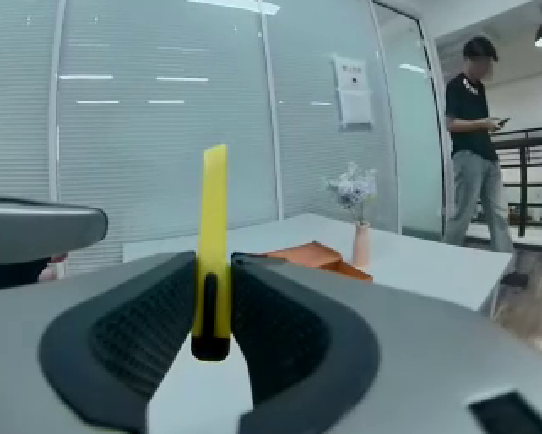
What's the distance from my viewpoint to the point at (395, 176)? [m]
2.15
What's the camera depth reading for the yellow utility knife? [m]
0.12
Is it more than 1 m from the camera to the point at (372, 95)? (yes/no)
yes
